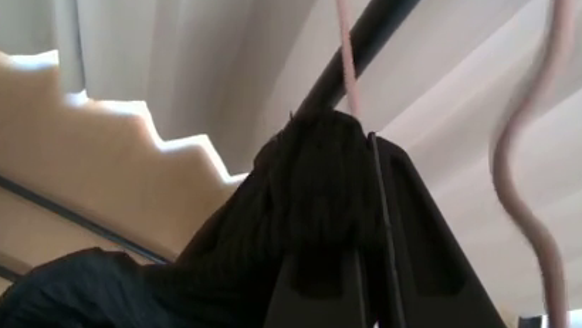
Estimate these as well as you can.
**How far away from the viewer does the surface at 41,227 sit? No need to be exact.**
1067 mm

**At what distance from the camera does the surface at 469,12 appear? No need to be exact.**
647 mm

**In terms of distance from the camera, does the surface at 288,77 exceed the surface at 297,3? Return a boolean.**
True

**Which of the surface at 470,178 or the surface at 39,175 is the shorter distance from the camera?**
The surface at 470,178

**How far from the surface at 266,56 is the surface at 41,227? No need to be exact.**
641 mm

